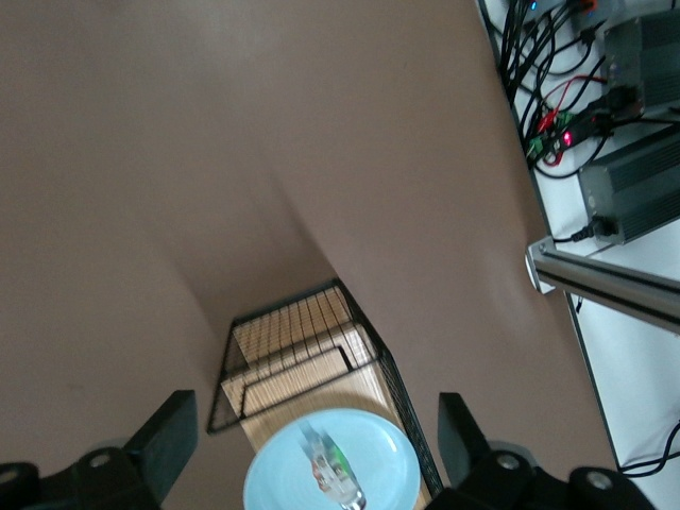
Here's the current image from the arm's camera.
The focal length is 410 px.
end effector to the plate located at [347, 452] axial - 25.7 cm
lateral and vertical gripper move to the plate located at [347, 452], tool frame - 1.5 cm right and 16.5 cm down
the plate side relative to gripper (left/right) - right
